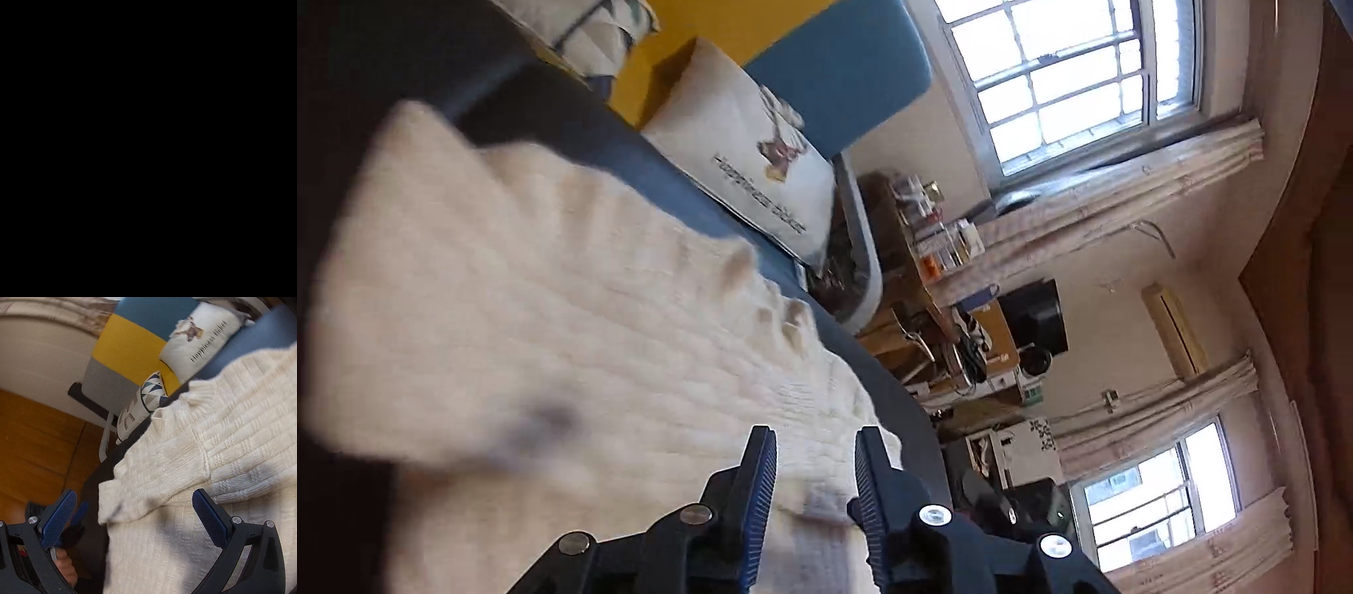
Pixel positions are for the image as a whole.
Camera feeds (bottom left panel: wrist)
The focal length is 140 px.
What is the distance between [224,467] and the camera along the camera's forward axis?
0.441 feet

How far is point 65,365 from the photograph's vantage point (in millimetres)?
1007

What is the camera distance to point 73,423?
1.48m

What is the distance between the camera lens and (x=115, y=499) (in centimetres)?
29.5

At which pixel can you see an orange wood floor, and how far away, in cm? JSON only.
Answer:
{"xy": [15, 443], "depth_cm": 92.5}

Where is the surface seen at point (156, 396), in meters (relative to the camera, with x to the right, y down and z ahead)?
(0.044, -0.250, 0.694)

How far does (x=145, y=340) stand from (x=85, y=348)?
0.60 meters

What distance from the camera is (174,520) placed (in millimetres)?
168

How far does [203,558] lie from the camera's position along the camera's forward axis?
10.5 cm

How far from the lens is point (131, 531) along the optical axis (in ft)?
0.74

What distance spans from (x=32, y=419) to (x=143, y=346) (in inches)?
54.42

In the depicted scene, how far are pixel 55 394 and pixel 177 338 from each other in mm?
1369

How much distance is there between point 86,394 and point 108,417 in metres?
0.29

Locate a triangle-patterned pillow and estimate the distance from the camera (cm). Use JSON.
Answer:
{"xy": [152, 393], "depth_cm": 71.8}

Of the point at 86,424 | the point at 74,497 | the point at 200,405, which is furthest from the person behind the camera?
the point at 86,424

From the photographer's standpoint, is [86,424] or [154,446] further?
[86,424]

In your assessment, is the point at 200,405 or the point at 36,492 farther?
the point at 36,492

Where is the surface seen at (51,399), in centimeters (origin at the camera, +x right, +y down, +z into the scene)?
(-111.0, -55.7, 129.4)

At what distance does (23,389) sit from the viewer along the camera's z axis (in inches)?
43.19
